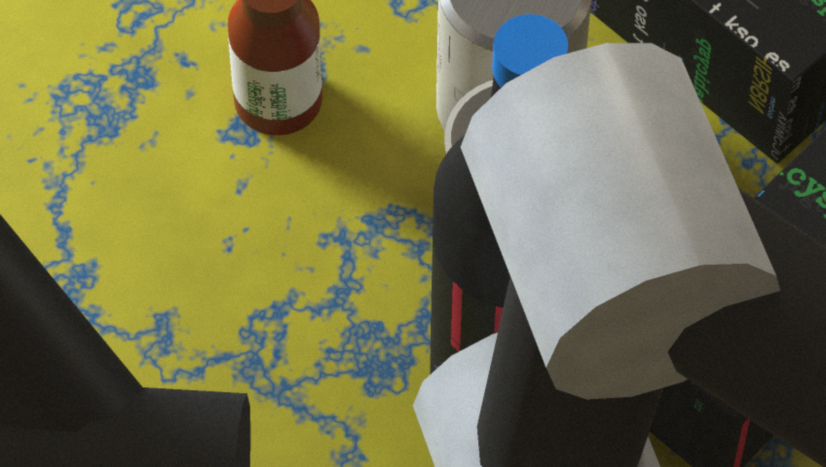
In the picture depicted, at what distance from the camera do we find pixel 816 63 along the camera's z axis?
1518mm

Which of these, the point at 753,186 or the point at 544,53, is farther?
the point at 753,186

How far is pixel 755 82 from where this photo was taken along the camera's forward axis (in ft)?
5.047

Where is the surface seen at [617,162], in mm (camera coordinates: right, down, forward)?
(70, -24, 1065)

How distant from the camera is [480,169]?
110.3cm

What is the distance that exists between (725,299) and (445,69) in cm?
48.0

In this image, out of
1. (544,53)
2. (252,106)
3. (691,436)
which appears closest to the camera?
(544,53)

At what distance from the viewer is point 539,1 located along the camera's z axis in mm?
1493

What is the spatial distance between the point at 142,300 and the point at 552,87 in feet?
1.624

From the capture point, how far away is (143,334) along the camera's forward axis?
152.6 centimetres

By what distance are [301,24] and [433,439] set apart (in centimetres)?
32.3

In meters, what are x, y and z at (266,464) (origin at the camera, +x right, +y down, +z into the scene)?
(-0.070, 0.111, 1.490)

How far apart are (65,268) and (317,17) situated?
0.176 m

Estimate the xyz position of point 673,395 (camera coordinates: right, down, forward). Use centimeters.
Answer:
(12.1, 7.6, 145.1)

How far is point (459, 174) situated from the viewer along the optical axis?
132.7 centimetres

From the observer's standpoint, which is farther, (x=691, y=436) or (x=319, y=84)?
(x=319, y=84)

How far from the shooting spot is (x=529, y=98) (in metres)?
1.085

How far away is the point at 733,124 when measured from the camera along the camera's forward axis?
5.193 ft

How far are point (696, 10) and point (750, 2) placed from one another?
1.05 inches

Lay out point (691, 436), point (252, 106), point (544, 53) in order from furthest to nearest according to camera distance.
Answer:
point (252, 106) > point (691, 436) > point (544, 53)

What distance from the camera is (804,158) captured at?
149.1 cm
